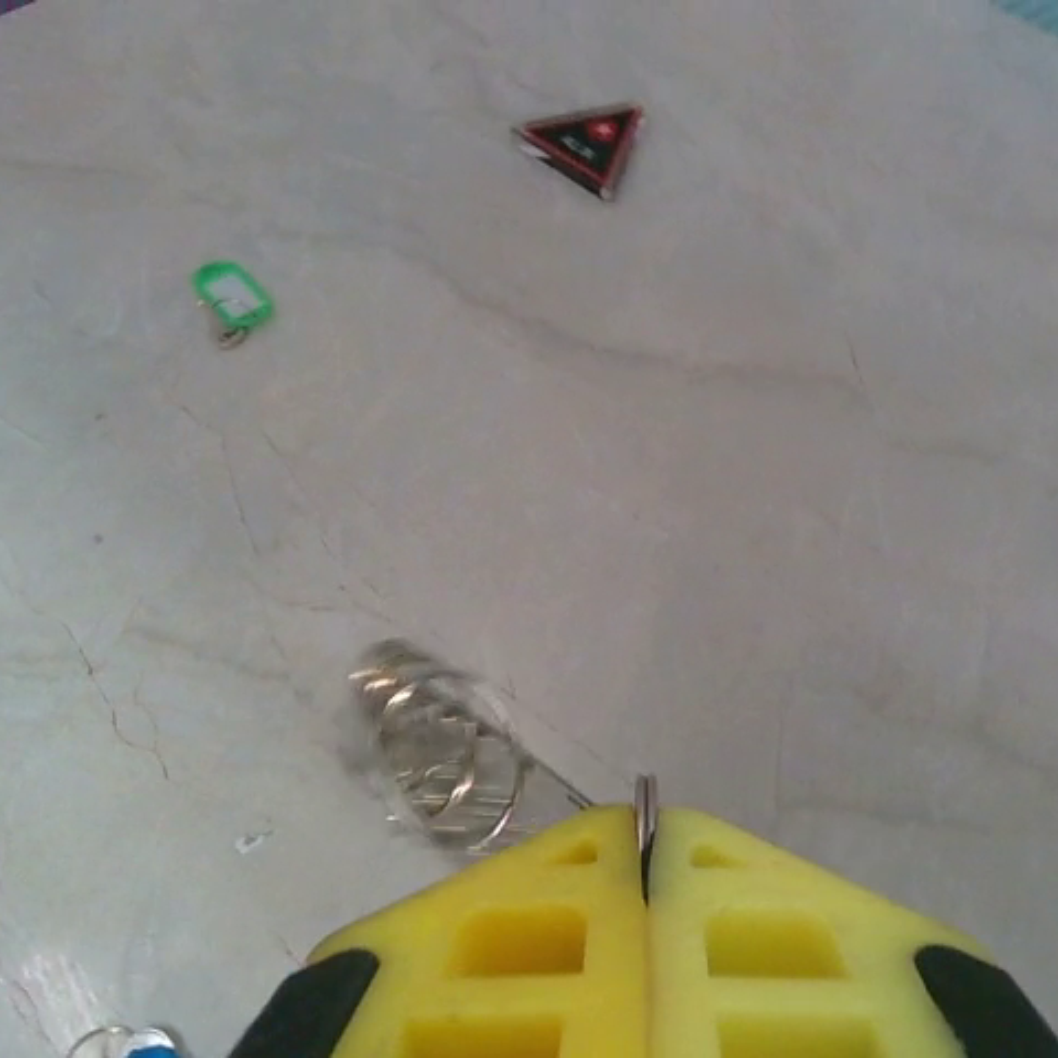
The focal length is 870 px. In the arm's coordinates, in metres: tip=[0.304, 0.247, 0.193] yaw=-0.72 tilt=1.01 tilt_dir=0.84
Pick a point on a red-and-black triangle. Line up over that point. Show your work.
Red-and-black triangle: at (585, 144)
Where the gripper would land: (634, 988)
Offset right in the image ≈ -0.022 m
Offset up in the image ≈ 0.361 m
Image right, in the arm's axes = (cos(yaw), sin(yaw)) = (cos(-0.72), sin(-0.72)) = (0.752, -0.659)
Image up, in the arm's axes = (-sin(yaw), cos(yaw)) = (0.659, 0.752)
Move = offset right × image right + offset up × image up = -0.022 × (0.752, -0.659) + 0.361 × (0.659, 0.752) = (0.221, 0.286) m
Goal = tip + move = (0.304, 0.247) + (0.221, 0.286) = (0.525, 0.533) m
Distance to move = √(0.221² + 0.286²) = 0.361 m
Already lined up (within 0.02 m)? 0.361 ≥ 0.02, so no
